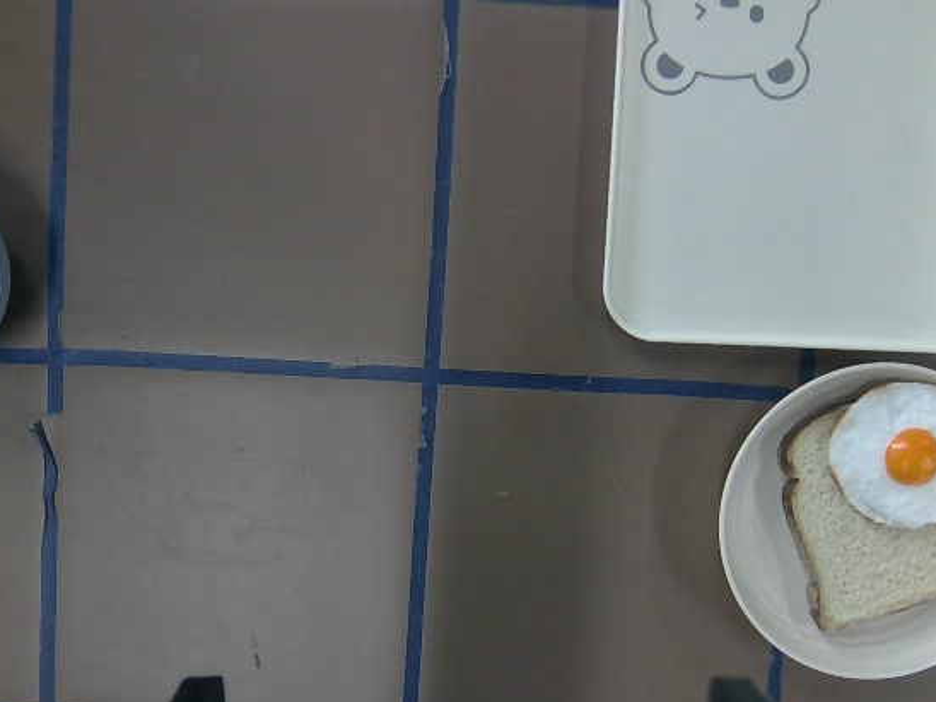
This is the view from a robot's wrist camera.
Which way should the end effector shift to line up with the plate near x=754, y=532, left or right? Right
What distance along the pointing axis separates the jaws from the plate near x=754, y=532? About 13.6 in
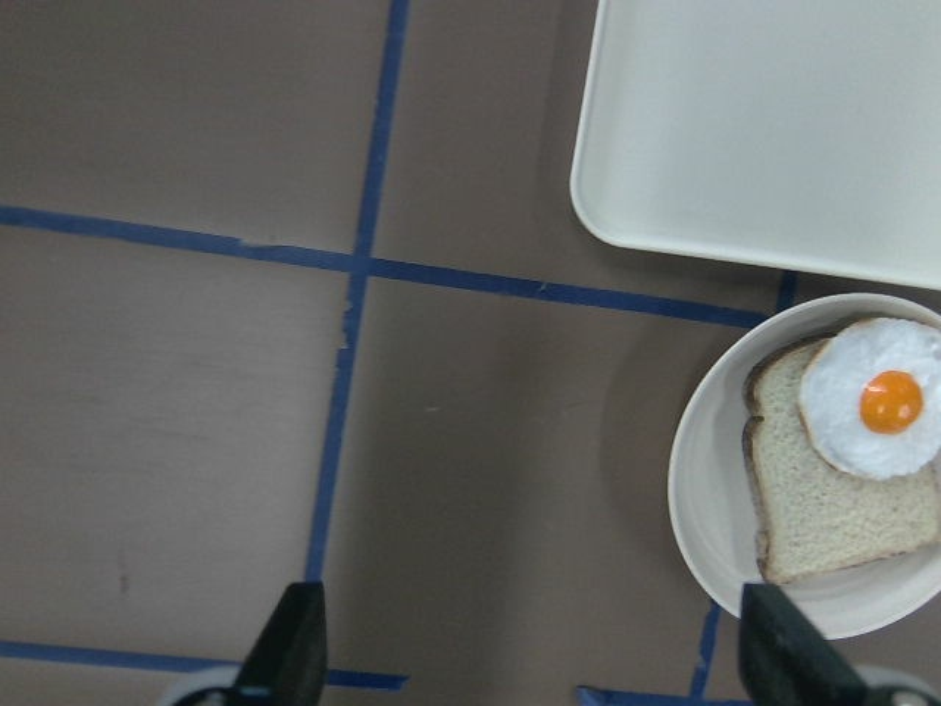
Which way should the end effector shift to line up with the plate near x=705, y=500, left or right? Right
What distance along the pointing axis separates the jaws from the plate near x=705, y=500? About 9.0 in
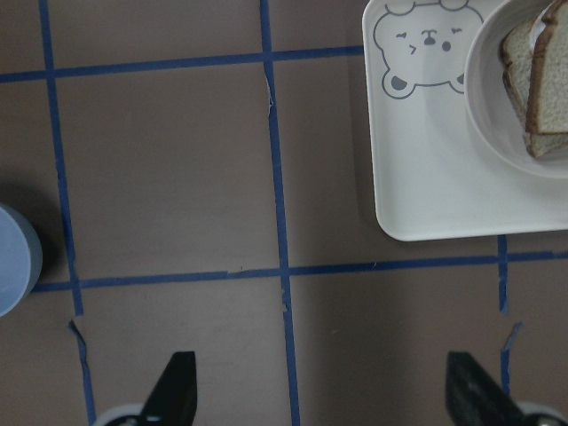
Which way should the end effector shift to line up with the plate near x=483, y=124, left or right? Right
What distance along the pointing axis separates the jaws from the plate near x=483, y=124? About 11.7 in
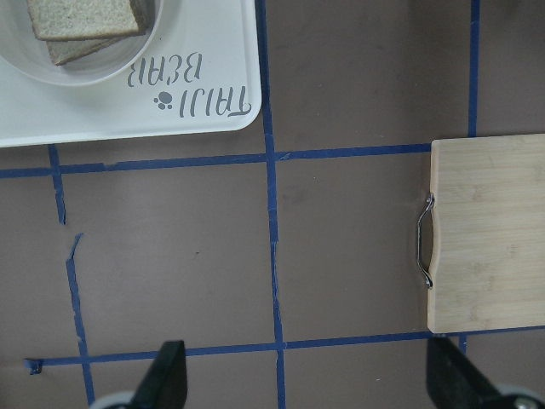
Which way should the end effector shift to line up with the bread near x=81, y=16, left or right? Left
What distance along the pointing axis separates the jaws from the bread near x=81, y=16? About 10.0 in
